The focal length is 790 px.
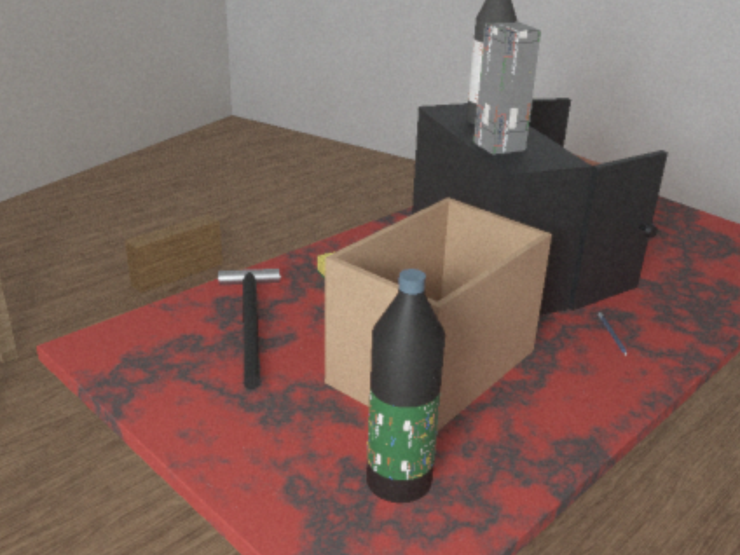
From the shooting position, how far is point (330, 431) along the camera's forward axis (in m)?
1.132

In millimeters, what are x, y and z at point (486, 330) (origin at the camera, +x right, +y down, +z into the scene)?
(170, 78, 1149)

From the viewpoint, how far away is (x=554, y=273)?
1.388 metres

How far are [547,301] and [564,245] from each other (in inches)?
4.44

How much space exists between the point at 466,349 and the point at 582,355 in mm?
295

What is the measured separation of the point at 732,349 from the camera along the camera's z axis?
4.412 ft

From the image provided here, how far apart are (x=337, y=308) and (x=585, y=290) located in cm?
52.6

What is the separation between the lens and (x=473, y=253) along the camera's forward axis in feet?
4.333

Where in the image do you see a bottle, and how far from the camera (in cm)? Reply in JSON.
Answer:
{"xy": [404, 393], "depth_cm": 92.7}

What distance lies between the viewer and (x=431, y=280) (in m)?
1.360

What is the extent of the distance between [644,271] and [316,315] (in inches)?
27.05

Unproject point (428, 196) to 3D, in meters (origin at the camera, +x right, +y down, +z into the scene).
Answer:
(0.117, -0.162, 1.568)

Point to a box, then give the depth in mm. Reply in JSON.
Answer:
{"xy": [507, 86], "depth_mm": 1281}

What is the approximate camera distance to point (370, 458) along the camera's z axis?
3.306ft

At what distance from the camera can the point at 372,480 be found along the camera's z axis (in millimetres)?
1019

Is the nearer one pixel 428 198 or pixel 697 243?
pixel 428 198

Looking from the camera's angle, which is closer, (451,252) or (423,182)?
(451,252)

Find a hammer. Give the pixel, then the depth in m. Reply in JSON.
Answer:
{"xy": [250, 316], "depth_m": 1.346}

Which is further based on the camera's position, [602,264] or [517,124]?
[602,264]

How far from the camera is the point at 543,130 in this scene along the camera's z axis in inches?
65.57
